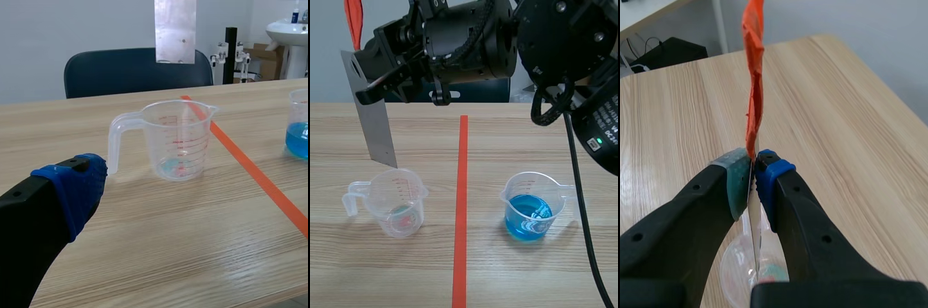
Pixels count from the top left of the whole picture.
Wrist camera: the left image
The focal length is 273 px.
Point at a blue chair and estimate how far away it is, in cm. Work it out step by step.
Pixel: (136, 69)
Endpoints: (64, 76), (210, 63)
Size in pixels = sqrt((210 - 64)^2 + (76 - 63)^2) = 147 px
Real size ≈ 41.0 cm
Distance = focal length * real size / size in pixels = 273 * 41.0 / 147 = 76.1 cm
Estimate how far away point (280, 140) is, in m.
0.481
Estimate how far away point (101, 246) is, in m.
0.273
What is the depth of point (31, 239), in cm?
7.4
